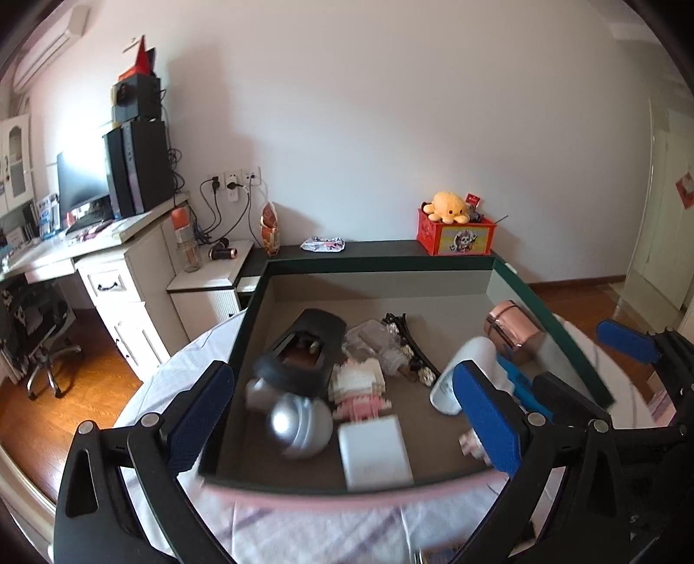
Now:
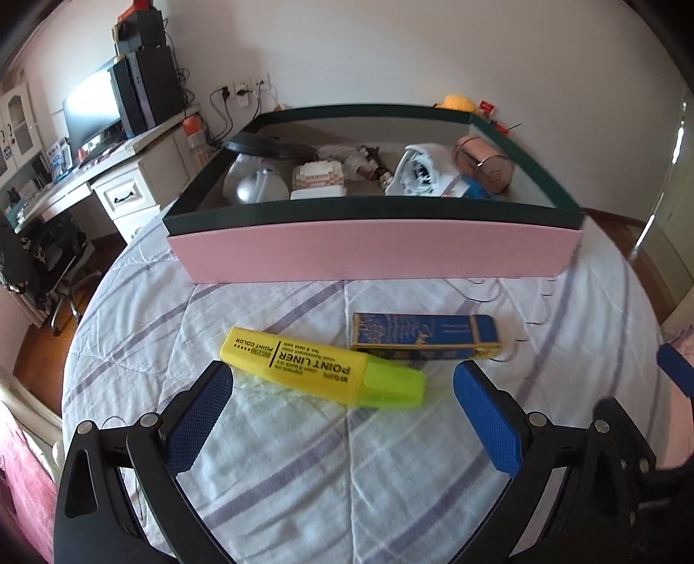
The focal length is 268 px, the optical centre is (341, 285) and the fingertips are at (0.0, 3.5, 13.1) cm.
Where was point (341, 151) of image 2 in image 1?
[370, 328]
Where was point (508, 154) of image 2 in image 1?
[541, 323]
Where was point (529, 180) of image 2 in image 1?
[561, 354]
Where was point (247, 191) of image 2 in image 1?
[287, 423]
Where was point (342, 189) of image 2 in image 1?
[397, 432]
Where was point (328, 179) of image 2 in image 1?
[371, 393]
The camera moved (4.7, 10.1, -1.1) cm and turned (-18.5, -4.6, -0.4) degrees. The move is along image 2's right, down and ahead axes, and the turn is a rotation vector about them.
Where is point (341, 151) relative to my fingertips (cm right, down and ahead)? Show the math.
In image 1: (370, 328)
Lens distortion: too large to triangulate
Depth by eye ≈ 23.5 cm
Right of the camera ≈ 0.0 cm
Down from the camera ≈ -12.9 cm
Offset = (right, down, depth) - fingertips = (0.0, -12.9, 23.5) - (0.0, 3.5, 13.1) = (0.0, -16.4, 10.4) cm
Between the fingers? no
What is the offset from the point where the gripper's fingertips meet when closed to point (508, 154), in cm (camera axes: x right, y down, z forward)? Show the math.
In image 1: (541, 323)
Lens distortion: too large to triangulate
Depth by eye ≈ 20.5 cm
Right of the camera ≈ 16.7 cm
Down from the camera ≈ -13.1 cm
Offset = (right, down, depth) - fingertips = (16.7, -13.1, 20.5) - (0.0, 3.5, 13.1) = (16.7, -16.6, 7.4) cm
Between the fingers? no
